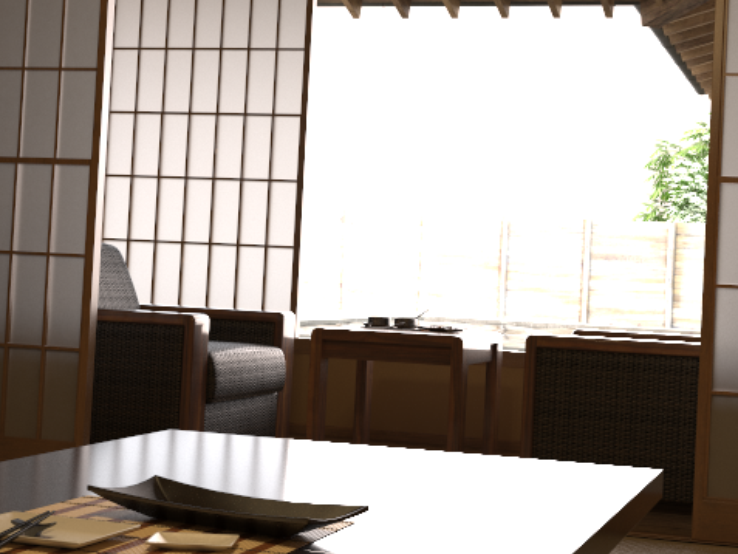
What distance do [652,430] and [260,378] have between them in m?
1.58

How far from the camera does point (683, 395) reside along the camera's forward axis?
161 inches

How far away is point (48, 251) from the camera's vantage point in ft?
14.6

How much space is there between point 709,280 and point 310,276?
29.2 feet

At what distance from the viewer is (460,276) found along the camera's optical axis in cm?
1203

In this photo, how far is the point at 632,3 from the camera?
728cm

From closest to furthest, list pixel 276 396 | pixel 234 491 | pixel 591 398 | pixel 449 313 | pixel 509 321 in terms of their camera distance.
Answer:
pixel 234 491 < pixel 591 398 < pixel 276 396 < pixel 509 321 < pixel 449 313

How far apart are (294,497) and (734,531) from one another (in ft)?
6.71

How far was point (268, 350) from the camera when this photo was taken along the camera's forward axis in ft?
17.0

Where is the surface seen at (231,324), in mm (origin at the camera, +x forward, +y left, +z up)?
(5412, 531, -182)

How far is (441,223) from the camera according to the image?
12.1 metres

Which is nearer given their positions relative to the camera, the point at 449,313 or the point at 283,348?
the point at 283,348

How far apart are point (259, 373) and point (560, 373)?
4.28 ft

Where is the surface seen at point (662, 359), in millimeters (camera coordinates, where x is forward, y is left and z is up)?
(4108, -891, -252)

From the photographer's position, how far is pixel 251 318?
538cm

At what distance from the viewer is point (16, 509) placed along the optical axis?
1848 millimetres

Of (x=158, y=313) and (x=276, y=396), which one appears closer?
(x=158, y=313)

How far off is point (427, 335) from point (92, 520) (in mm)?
2918

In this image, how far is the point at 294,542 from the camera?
1.68 meters

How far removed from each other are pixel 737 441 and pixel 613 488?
4.31 meters

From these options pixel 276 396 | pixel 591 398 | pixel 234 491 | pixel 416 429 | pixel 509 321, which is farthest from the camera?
pixel 509 321

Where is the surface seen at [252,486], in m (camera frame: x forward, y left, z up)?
(2.11, 0.17, -0.32)

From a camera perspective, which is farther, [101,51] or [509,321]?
[509,321]
